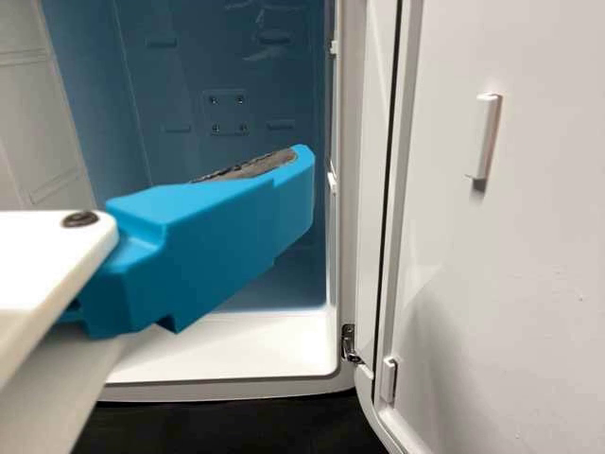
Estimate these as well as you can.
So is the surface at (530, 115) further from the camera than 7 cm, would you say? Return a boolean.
True

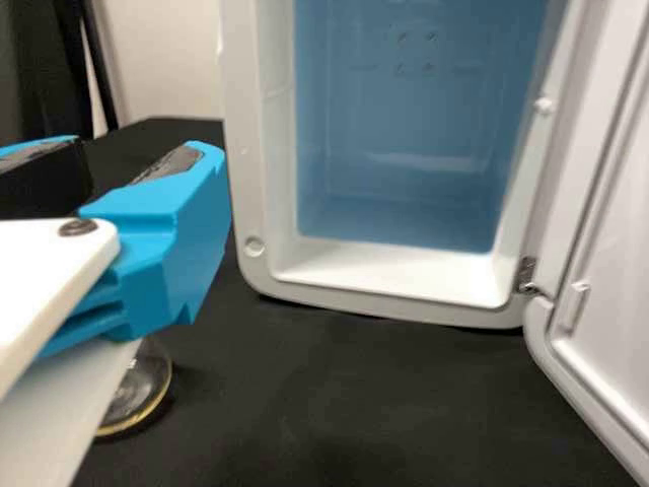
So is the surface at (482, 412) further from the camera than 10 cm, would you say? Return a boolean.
True

